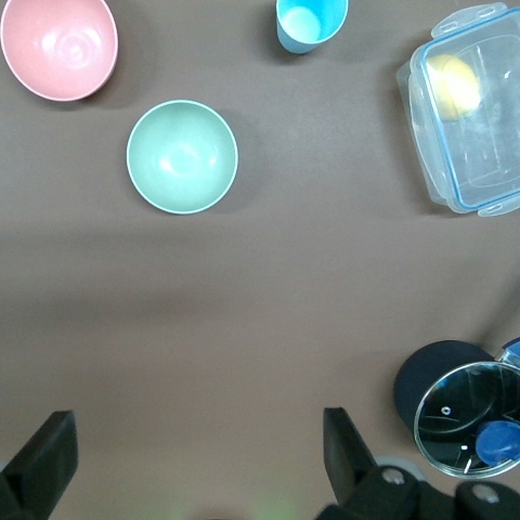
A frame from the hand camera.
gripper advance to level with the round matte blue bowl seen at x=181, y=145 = 40.1 centimetres.
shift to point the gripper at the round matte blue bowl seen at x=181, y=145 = 4.7 centimetres to the left and 16.5 centimetres up.
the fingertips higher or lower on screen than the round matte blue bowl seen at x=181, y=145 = Lower.
